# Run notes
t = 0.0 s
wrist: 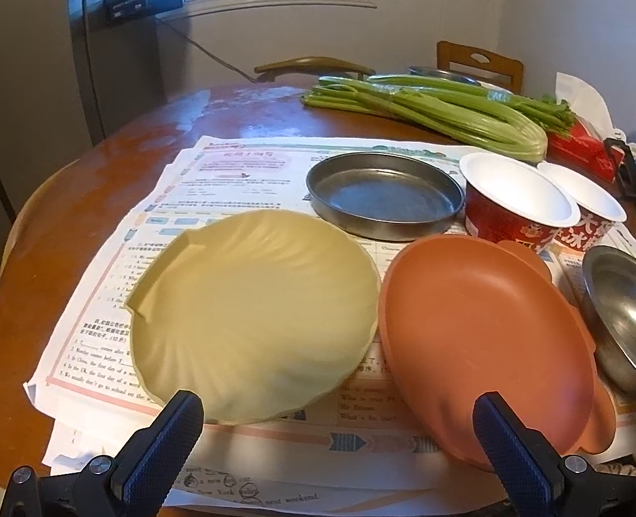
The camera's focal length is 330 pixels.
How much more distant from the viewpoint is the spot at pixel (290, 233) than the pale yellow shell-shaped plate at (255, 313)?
3.9 cm.
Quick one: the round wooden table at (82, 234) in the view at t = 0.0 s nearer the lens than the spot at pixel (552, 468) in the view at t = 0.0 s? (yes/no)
No.
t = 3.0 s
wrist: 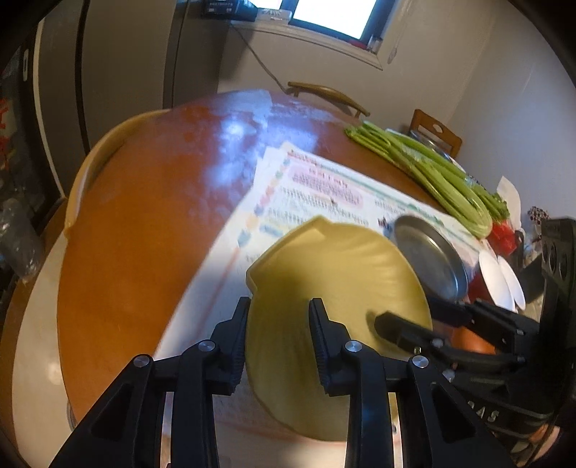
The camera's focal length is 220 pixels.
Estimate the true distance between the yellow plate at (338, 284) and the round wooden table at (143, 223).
17.6 cm.
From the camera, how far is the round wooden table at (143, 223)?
17.3 cm.
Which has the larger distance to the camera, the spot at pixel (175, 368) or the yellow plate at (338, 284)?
The yellow plate at (338, 284).
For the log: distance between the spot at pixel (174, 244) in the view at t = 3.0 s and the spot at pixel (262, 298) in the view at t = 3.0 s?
9.6 cm.
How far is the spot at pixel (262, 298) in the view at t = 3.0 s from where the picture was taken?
12.7 cm.
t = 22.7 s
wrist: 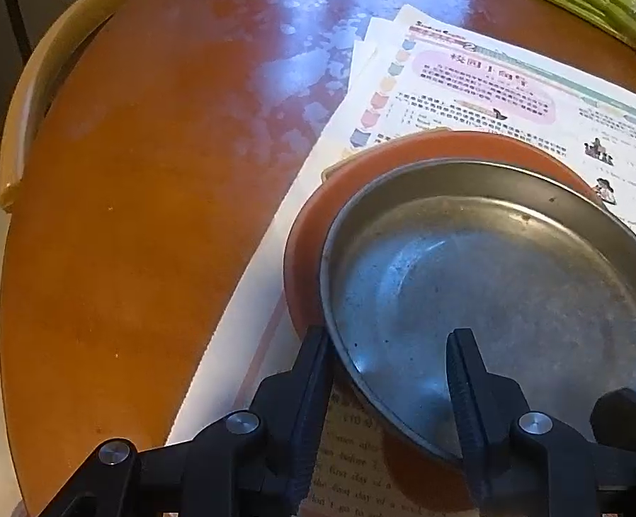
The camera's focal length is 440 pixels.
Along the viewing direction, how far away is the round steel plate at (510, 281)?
15.0 cm.
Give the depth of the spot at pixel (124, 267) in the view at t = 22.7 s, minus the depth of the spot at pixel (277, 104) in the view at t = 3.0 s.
-29.6 cm.
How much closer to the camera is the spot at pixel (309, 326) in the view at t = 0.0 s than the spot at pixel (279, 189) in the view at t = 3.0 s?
7.2 cm.
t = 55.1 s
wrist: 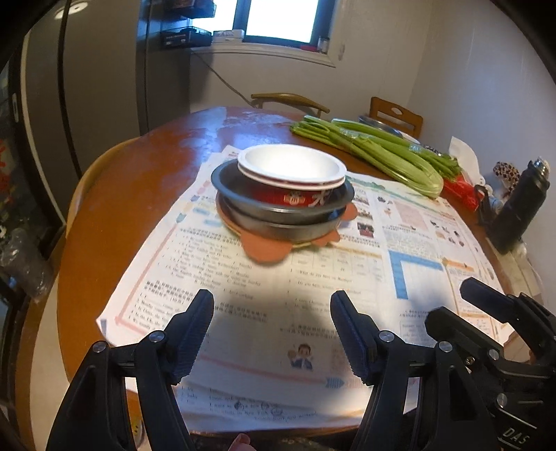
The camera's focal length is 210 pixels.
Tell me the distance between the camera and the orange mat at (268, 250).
19.1 cm.
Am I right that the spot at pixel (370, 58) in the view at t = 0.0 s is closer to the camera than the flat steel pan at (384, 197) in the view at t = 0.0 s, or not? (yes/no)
No.
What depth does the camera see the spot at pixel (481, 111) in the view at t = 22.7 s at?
25.5 cm.
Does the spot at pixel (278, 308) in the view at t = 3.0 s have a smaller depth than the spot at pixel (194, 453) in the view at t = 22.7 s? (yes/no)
No.
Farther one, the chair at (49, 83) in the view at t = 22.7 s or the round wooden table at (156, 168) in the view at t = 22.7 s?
The chair.
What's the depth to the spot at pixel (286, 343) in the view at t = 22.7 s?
17.0 cm.
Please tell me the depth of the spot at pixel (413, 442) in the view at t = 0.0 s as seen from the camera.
13.5 cm.
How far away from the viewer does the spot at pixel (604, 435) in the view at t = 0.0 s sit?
10.1 cm.
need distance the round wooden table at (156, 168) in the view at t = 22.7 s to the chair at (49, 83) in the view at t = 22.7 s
23.6 cm.
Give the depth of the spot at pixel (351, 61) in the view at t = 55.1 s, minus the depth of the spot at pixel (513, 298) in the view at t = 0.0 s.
78.0 cm.
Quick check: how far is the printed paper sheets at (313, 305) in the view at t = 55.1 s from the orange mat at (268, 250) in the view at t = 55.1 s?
6.7 cm.
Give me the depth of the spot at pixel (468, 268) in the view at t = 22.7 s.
15.2 cm.
